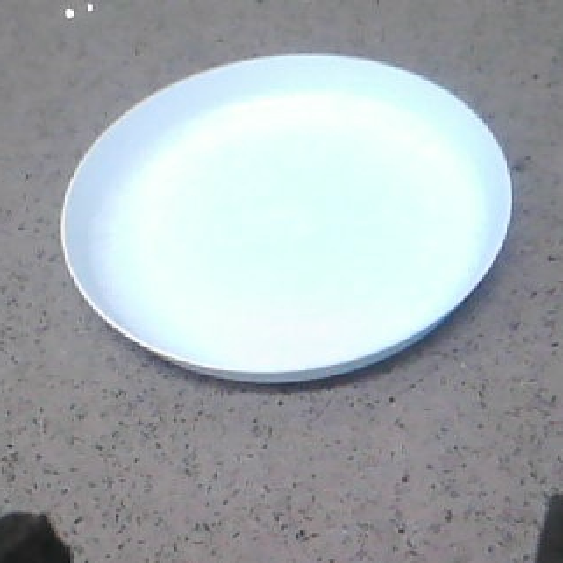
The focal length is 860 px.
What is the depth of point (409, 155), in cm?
38.5
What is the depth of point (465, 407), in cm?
31.1
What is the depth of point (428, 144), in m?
0.38
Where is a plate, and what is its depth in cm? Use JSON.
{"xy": [285, 218], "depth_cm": 37.5}
